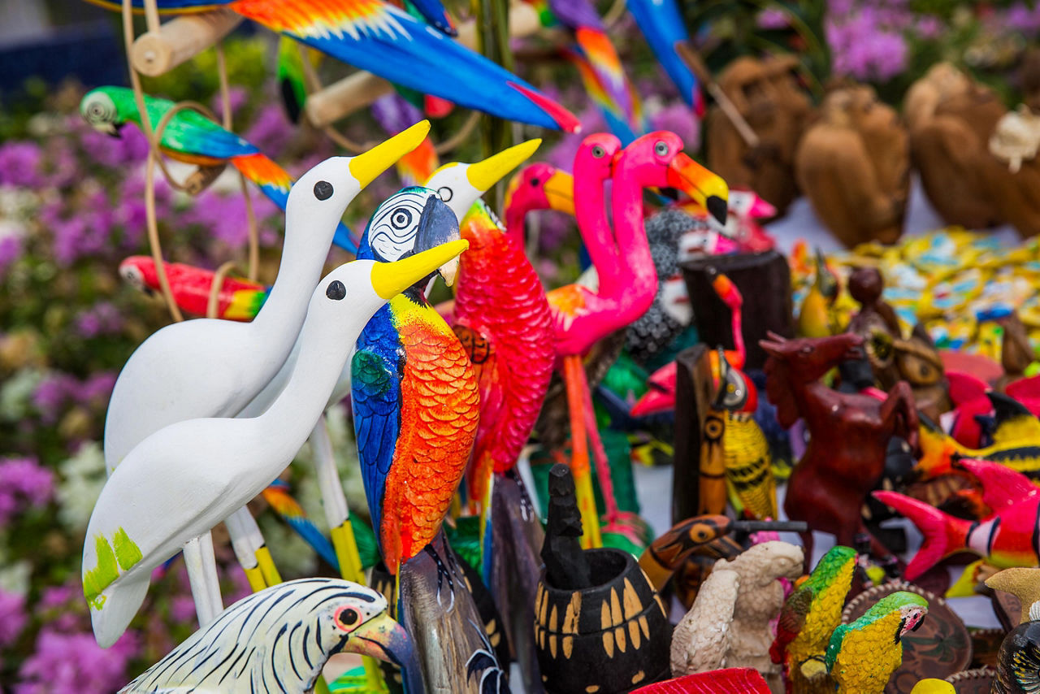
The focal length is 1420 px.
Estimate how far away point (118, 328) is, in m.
1.173
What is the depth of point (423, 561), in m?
0.663
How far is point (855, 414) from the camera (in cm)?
77.1
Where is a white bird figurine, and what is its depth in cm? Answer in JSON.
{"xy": [241, 349], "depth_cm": 65.1}
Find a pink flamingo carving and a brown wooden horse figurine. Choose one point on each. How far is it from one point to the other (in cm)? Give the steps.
Pink flamingo carving: at (615, 278), depth ≈ 79.3 cm
Brown wooden horse figurine: at (834, 435), depth ≈ 77.5 cm
Difference in the image plane ≈ 14.7 cm
Depth difference = 79.3 - 77.5 = 1.8 cm
Distance = sqrt(difference in the image plane^2 + depth difference^2) = sqrt(14.7^2 + 1.8^2) = 14.8 cm
